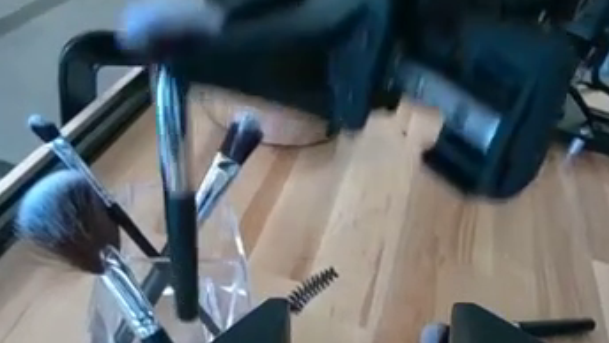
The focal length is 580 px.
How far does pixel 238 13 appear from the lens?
0.707 ft

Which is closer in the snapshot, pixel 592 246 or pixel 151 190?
pixel 151 190

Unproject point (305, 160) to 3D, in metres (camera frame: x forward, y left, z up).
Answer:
(0.516, -0.001, 0.009)

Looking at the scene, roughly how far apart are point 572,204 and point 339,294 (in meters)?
0.286

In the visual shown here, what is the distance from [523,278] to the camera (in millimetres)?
442

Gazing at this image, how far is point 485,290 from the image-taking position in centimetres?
42.2

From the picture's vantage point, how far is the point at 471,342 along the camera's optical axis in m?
0.091

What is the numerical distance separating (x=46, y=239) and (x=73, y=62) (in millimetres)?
343

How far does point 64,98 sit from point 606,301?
49.8 centimetres

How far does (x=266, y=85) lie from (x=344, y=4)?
0.041m

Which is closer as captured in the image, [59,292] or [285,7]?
[285,7]

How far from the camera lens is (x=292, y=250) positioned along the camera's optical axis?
42.0cm

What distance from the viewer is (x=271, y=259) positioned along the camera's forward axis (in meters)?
0.407

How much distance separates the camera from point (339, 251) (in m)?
0.428

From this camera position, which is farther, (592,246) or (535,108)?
(592,246)

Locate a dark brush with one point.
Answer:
(179, 198)

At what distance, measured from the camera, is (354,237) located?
445 mm

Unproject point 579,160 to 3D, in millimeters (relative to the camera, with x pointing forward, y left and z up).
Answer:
(620, -302, 13)
